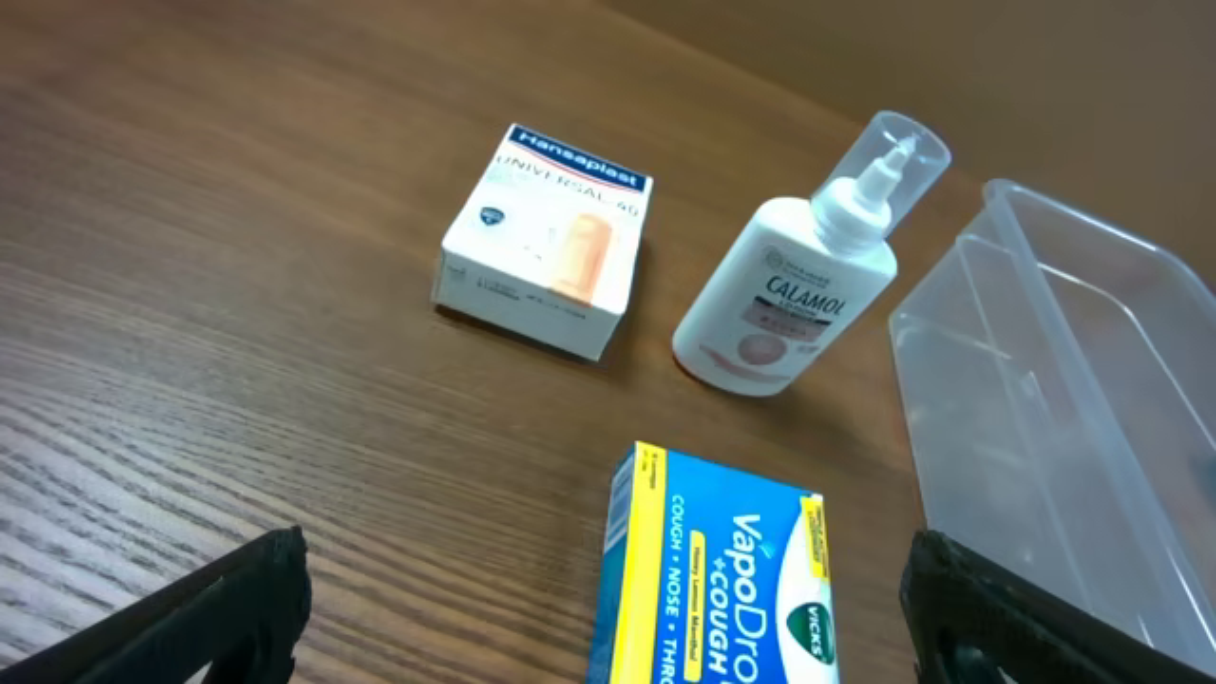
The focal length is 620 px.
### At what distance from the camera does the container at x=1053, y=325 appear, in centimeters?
24.9 cm.

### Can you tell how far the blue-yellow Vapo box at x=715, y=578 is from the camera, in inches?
8.1 in.

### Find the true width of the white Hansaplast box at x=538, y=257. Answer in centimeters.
7.8 cm.

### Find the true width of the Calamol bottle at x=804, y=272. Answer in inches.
2.3 in.

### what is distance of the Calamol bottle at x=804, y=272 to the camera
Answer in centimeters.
23.9 cm.

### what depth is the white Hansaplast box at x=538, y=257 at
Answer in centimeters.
26.1 cm.

